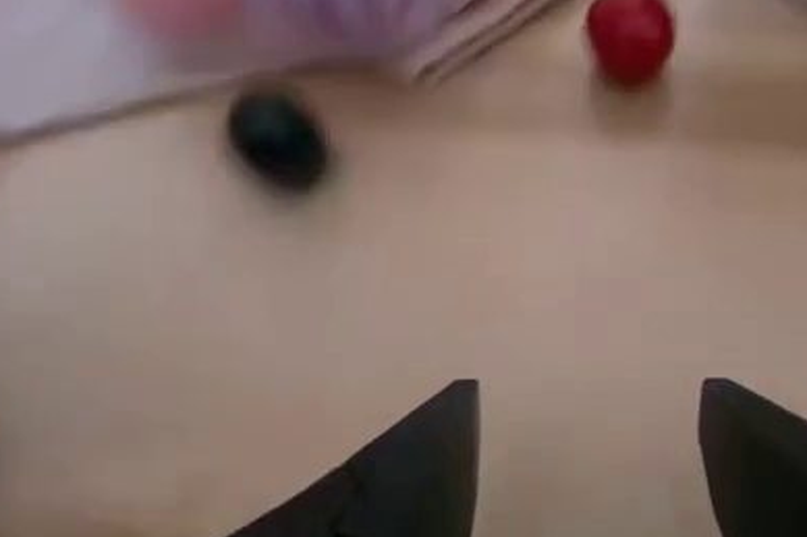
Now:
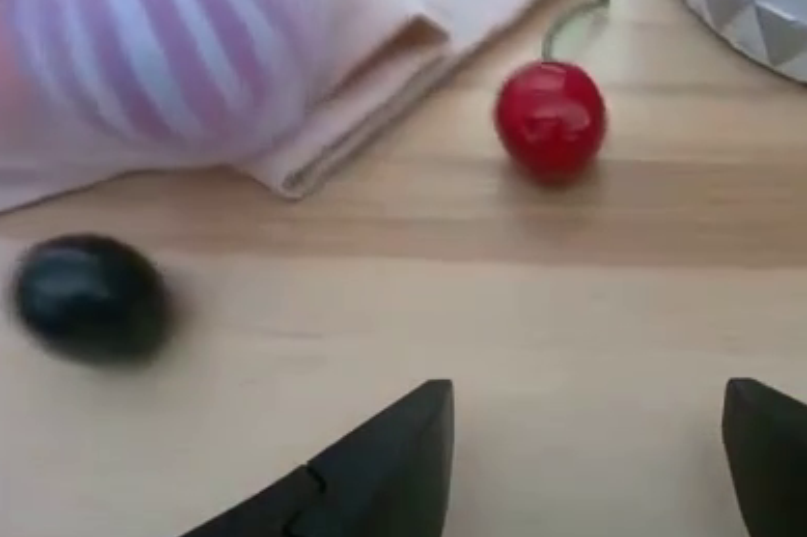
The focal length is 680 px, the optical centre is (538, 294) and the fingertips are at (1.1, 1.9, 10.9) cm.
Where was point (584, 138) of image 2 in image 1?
[656, 48]
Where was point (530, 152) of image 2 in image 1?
[610, 58]
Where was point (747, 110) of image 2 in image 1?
[798, 43]
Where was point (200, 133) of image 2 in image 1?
[363, 31]
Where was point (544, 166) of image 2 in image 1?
[621, 70]
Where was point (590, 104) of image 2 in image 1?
[661, 21]
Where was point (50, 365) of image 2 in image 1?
[239, 194]
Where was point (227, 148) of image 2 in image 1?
[379, 45]
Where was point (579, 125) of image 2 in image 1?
[652, 37]
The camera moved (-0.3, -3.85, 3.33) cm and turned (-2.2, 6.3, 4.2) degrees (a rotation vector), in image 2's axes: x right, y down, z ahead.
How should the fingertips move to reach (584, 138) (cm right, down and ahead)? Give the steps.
In image 1: (656, 48)
Lens distortion: small
Without the rotation = (656, 48) rotated by (2.2, -6.3, -4.2) degrees = (562, 16)
Parallax in y = 16 - 138 = -122 px
Pixels from centre = 16 - 294 = -278 px
Depth = (focal length * move down - pixels from centre * move ahead) / parallax = (680 * (-3.85) - (-278) * 3.33) / (-122) = (-2618 - (-925.74)) / (-122) = -1692.26 / (-122) = 13.9 cm
Right of the camera = (x - centre x) * depth / focal length = (584 - 538) * 13.9 / 680 = 0.9 cm
Down from the camera = (y - centre y) * depth / focal length = (138 - 294) * 13.9 / 680 = -3.2 cm
From the fingertips = (right, down, depth) - fingertips = (0.9, -3.2, 13.9) - (1.1, 1.9, 10.9) = (-0.2, -5.1, 3.0) cm
Between the fingers? no
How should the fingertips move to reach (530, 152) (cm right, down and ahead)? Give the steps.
In image 1: (610, 58)
Lens distortion: small
Without the rotation = (610, 58) rotated by (2.2, -6.3, -4.2) degrees = (517, 27)
Parallax in y = 27 - 152 = -125 px
Pixels from centre = 27 - 294 = -267 px
Depth = (focal length * move down - pixels from centre * move ahead) / parallax = (680 * (-3.85) - (-267) * 3.33) / (-125) = (-2618 - (-889.11)) / (-125) = -1728.89 / (-125) = 13.8 cm
Right of the camera = (x - centre x) * depth / focal length = (530 - 538) * 13.8 / 680 = -0.2 cm
Down from the camera = (y - centre y) * depth / focal length = (152 - 294) * 13.8 / 680 = -2.9 cm
From the fingertips = (right, down, depth) - fingertips = (-0.2, -2.9, 13.8) - (1.1, 1.9, 10.9) = (-1.3, -4.8, 2.9) cm
Between the fingers? no
